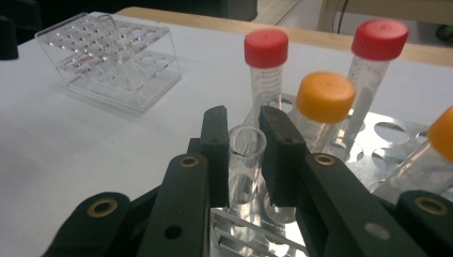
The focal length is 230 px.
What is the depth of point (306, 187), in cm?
7.5
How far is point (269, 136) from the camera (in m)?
0.085
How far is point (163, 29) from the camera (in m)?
0.275
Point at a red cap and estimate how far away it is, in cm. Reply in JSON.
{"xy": [266, 41], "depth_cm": 10.7}
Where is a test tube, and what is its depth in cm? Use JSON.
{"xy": [326, 93], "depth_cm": 8.6}
